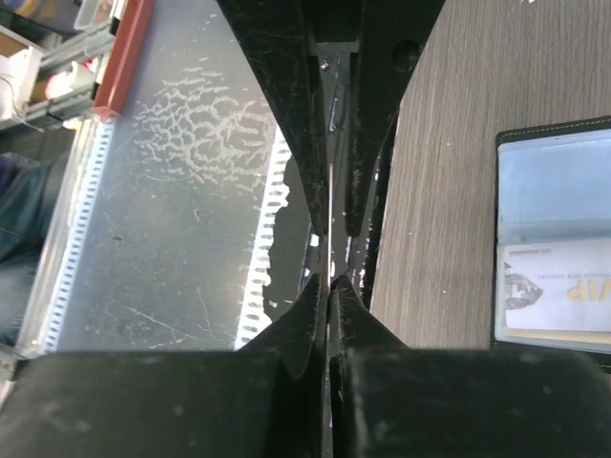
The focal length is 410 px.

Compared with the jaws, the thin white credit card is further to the right in the image.
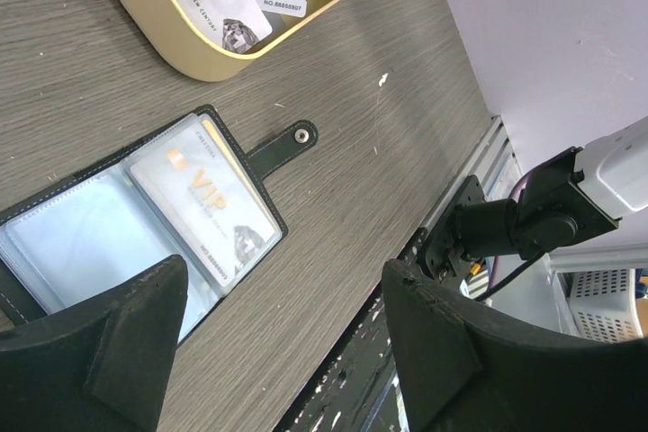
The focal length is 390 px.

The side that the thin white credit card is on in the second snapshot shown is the left.
